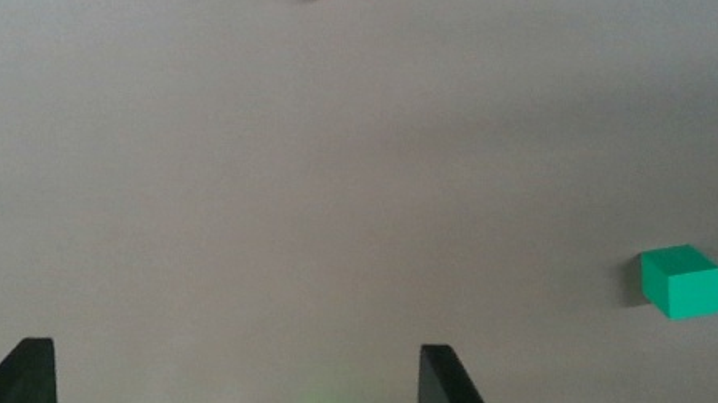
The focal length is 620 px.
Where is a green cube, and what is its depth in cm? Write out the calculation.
Pixel: (682, 280)
Opposite edges: (676, 246), (688, 317)
Span in pixels = sqrt((688 - 676)^2 + (317 - 246)^2) = 72 px
True span: about 6.9 cm
Distance = focal length * true span / span in pixels = 620 * 6.9 / 72 = 59.4 cm
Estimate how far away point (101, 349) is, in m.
0.688
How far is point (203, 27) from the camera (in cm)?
58.2
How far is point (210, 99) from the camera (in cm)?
60.2
